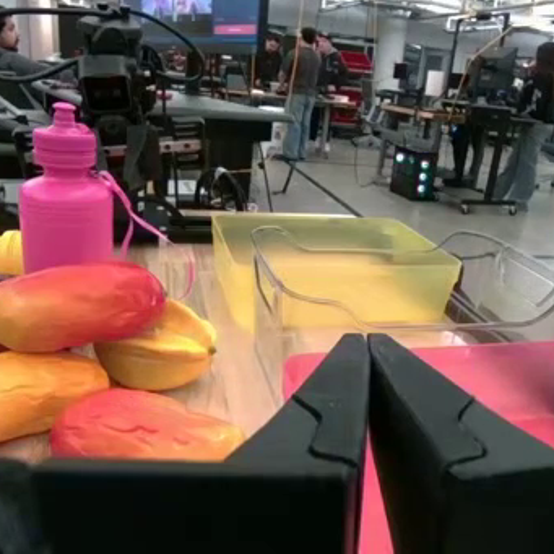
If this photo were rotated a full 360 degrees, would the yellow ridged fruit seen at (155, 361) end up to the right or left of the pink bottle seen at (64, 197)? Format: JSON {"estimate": "right"}
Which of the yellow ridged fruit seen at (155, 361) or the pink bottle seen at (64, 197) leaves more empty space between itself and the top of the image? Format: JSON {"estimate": "the yellow ridged fruit"}
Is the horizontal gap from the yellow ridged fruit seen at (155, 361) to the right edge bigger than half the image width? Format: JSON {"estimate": "yes"}
